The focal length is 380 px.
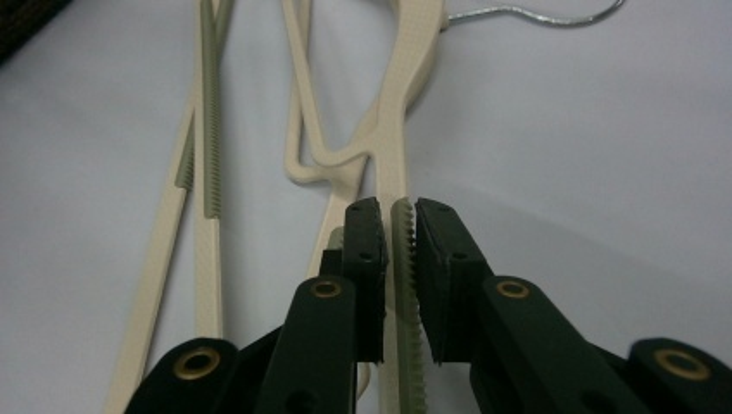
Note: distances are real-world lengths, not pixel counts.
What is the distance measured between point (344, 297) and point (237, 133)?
13.4cm

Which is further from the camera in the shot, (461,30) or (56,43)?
(56,43)

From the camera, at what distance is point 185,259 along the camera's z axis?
0.490 feet

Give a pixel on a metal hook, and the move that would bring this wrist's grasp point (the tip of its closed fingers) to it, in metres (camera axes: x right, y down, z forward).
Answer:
[534, 18], offset (0.066, -0.090, 0.052)

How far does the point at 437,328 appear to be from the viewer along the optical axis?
2.96 inches

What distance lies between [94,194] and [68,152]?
1.59 inches

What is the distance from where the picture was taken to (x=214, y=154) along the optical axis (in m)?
0.169

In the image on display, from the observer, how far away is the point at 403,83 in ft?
0.447

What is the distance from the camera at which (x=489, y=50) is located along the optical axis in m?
0.163

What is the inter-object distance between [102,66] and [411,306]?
9.74 inches

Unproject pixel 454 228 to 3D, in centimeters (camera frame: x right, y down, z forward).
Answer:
(2.0, 0.5, 8.4)

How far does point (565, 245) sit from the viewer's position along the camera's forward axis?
0.121 m

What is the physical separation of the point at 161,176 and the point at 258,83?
0.065 m

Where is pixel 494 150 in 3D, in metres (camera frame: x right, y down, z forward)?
(0.049, -0.021, 0.141)

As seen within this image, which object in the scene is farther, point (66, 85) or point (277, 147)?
point (66, 85)

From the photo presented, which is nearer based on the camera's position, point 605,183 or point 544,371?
point 544,371

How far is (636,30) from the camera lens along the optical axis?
149 millimetres

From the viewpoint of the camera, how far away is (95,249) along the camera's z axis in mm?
167
